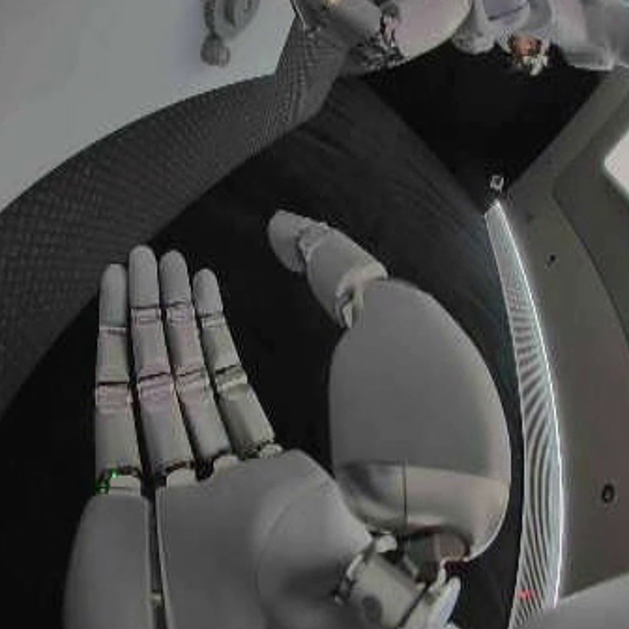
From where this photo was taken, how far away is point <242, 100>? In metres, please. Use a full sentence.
The z-distance from the camera to point <242, 100> is 0.275 m.
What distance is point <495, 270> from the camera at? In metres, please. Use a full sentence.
The image puts point <495, 270> at a depth of 1.933 m.
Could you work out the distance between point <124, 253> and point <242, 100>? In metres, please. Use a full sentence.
The distance of point <124, 253> from point <242, 100> is about 0.217 m.
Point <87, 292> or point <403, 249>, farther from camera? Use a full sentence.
Checking point <87, 292> against point <403, 249>, the farther from the camera turns out to be point <403, 249>.
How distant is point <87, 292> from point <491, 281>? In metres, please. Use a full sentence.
The actual distance between point <491, 281> and point <87, 292> is close to 2.307 m.
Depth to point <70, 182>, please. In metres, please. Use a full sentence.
The estimated depth of point <70, 182> from the camera is 0.112 m.
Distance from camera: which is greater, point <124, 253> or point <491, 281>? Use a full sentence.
When point <124, 253> and point <491, 281> are compared by camera distance, the farther is point <491, 281>.
